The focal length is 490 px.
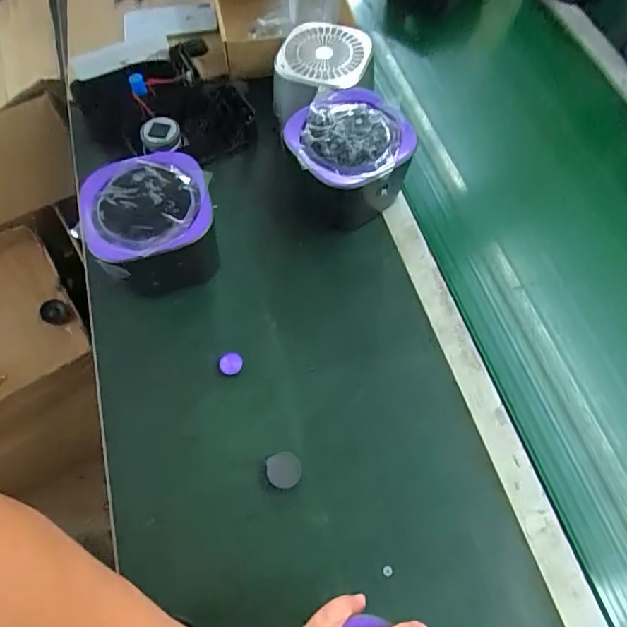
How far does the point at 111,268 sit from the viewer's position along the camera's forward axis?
0.529m

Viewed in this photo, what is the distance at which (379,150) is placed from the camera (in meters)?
0.573

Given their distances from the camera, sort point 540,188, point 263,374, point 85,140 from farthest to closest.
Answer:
point 540,188 → point 85,140 → point 263,374

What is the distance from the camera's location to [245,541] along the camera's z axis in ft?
1.674

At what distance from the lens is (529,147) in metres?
0.967

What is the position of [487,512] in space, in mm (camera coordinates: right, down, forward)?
(180, 206, 507)

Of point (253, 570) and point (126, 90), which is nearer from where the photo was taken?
point (253, 570)

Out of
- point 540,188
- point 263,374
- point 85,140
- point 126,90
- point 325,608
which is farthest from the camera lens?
point 540,188

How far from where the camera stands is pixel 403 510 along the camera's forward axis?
514mm

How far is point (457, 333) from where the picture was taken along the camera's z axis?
0.584m

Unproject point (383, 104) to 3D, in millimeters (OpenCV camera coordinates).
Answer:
(85, -252, 590)

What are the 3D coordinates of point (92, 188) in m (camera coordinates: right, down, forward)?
(-0.247, -0.139, 0.547)

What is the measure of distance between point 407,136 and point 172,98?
0.328 m

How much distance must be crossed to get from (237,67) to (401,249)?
393 millimetres

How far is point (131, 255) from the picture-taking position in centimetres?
51.4

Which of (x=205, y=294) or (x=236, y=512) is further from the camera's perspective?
(x=205, y=294)

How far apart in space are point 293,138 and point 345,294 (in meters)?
0.199

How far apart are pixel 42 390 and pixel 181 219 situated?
0.509 metres

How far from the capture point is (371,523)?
0.514 meters

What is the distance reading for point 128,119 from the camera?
68.6cm

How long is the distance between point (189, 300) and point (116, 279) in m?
0.091

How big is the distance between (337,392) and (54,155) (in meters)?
0.662

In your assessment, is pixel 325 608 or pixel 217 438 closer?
pixel 325 608
